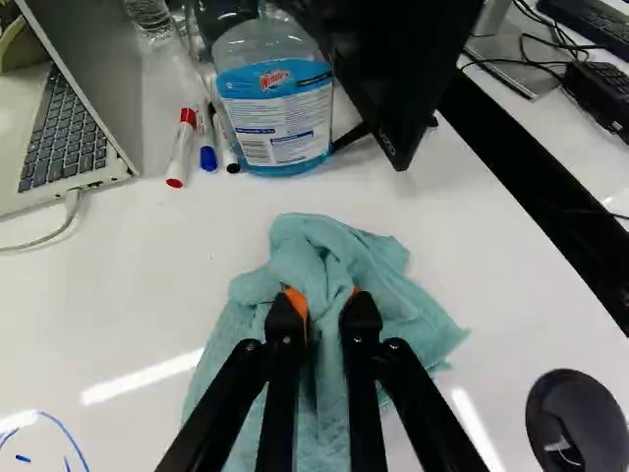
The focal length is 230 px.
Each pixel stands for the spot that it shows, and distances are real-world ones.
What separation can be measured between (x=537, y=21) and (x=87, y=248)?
0.788m

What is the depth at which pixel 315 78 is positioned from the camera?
0.621 ft

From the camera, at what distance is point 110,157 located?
271mm

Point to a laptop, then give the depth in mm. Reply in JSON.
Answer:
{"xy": [69, 127], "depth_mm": 295}

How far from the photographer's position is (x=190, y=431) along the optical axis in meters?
0.086

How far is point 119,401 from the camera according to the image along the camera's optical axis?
0.603 feet

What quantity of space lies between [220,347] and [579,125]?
1.683ft

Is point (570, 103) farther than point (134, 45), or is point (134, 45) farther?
point (134, 45)

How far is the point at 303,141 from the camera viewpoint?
0.235 meters

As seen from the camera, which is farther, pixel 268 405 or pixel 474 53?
pixel 474 53

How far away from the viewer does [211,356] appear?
0.184 m

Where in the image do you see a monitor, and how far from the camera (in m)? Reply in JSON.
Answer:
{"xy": [394, 70], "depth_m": 0.183}

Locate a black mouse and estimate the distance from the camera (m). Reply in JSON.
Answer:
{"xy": [576, 422], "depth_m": 0.177}

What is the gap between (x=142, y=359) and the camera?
0.646 ft

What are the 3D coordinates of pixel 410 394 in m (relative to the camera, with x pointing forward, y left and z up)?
(0.101, -0.037, -0.064)

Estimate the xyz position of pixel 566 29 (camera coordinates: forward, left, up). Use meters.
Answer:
(0.414, -0.461, 0.408)

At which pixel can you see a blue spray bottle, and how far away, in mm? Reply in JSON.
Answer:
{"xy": [275, 108], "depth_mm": 198}

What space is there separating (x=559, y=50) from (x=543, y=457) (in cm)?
57.8

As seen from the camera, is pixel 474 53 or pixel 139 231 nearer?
pixel 139 231

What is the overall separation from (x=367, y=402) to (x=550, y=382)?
0.203m

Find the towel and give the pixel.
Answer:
(340, 246)

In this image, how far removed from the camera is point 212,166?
0.276 metres
